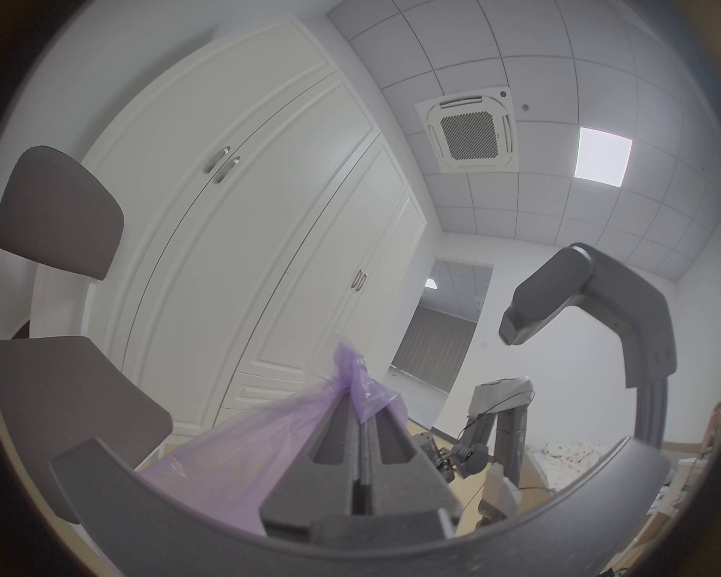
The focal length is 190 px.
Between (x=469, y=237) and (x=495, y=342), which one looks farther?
(x=469, y=237)

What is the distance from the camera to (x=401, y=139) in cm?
186.9

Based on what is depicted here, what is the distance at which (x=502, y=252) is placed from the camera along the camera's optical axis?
2.45 metres

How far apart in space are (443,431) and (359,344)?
1.90 m

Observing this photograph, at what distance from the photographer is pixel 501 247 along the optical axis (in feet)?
8.18

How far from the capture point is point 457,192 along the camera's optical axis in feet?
7.51

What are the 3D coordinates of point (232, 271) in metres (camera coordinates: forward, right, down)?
(0.572, -0.421, -0.059)

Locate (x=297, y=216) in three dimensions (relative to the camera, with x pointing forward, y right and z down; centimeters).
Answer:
(69.9, -23.9, -27.8)

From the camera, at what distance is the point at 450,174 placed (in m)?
2.08

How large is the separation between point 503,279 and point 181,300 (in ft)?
10.27

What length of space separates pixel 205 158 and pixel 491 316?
2.93 meters

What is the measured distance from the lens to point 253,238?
601 millimetres

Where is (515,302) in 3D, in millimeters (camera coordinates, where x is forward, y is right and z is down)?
(127, 122, 11)

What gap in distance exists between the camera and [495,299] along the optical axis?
2.28 metres

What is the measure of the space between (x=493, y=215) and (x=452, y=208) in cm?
61.3

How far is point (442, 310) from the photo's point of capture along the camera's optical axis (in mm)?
4936

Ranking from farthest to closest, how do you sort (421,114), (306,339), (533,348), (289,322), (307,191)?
1. (533,348)
2. (421,114)
3. (306,339)
4. (289,322)
5. (307,191)

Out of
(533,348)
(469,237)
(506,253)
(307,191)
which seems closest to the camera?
(307,191)

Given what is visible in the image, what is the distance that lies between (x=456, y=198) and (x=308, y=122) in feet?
8.02

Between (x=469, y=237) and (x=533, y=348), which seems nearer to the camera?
(x=533, y=348)

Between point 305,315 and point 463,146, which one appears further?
point 463,146

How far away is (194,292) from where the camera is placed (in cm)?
49.2

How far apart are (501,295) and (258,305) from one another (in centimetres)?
276.6
